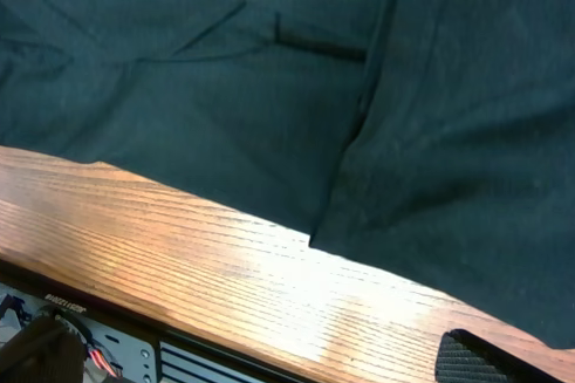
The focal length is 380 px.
Would a 30 cm advance of the TCP along its approach vector fall short of the fabric at pixel (x=410, y=127)? Answer: no
In this picture, the fabric at pixel (x=410, y=127) is left of the gripper or right? Answer: right
vertical offset of the fabric at pixel (x=410, y=127) from the tool axis in the gripper frame (centimetres)? Answer: up by 2.8
